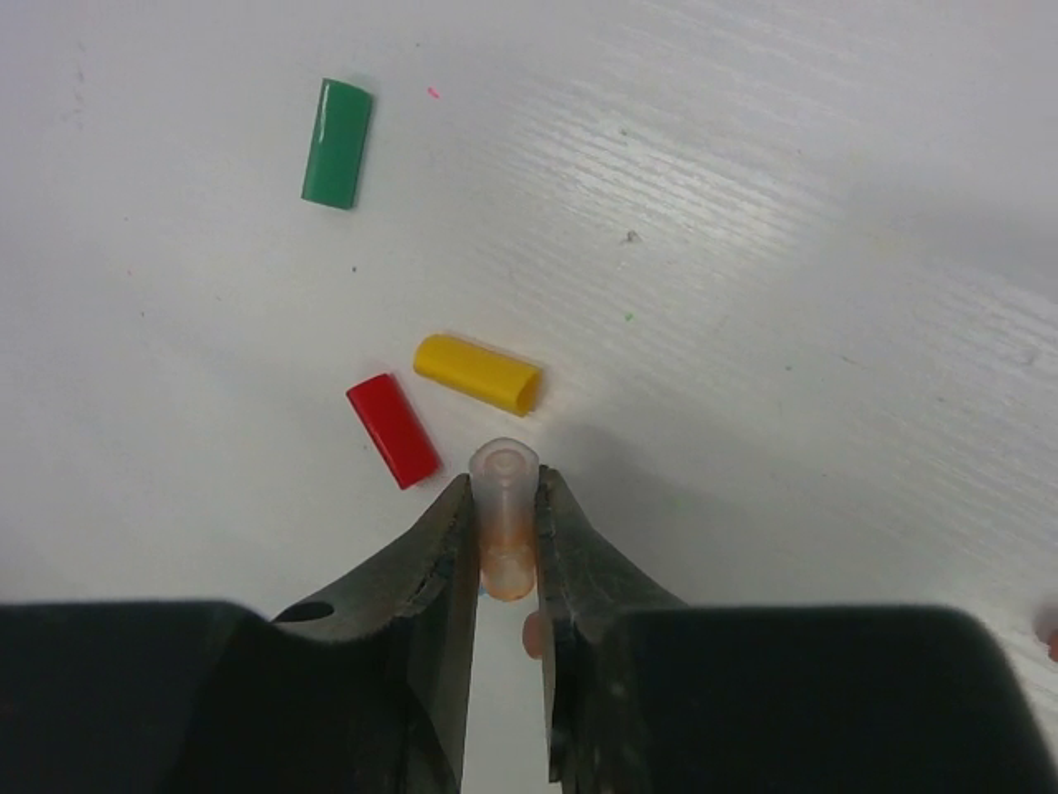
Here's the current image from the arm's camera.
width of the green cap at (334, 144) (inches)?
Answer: 0.5 inches.
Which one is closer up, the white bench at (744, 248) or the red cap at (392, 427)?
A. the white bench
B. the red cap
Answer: A. the white bench
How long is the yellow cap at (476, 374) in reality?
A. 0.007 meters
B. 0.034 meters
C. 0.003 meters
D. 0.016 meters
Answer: B. 0.034 meters
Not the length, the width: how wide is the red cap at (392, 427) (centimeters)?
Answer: 1.3 centimeters.
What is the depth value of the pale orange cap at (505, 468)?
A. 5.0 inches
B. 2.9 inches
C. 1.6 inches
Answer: A. 5.0 inches
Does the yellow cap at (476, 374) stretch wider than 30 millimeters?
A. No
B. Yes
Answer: A. No
